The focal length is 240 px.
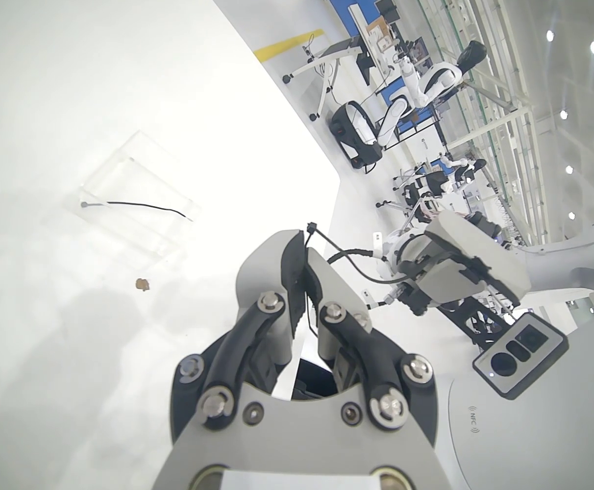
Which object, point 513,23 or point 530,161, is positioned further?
point 530,161

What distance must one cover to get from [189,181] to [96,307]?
0.184 metres

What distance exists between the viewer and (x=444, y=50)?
171.78 inches

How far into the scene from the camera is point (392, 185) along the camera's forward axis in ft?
12.708

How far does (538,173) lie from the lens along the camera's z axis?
13.828 ft

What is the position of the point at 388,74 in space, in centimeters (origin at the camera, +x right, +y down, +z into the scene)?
(69.0, -128.9, 171.9)

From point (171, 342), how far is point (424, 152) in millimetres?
4963

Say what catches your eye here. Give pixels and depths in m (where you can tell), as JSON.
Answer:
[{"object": "zip tie", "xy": [310, 230]}, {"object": "small brown crumb", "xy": [142, 283], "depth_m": 0.236}]

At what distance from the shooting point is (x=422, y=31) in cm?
422.4

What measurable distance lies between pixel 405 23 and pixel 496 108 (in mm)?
2476

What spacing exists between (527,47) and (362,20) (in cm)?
442.1

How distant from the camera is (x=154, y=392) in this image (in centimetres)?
21.3

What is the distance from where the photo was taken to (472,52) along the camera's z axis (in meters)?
1.693

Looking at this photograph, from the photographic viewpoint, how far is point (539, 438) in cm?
26.3

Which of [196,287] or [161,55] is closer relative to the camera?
[196,287]

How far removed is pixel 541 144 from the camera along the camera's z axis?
415.6 centimetres

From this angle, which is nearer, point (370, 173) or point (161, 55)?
point (161, 55)

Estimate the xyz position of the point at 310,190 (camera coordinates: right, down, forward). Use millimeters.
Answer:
(34, -129, 560)
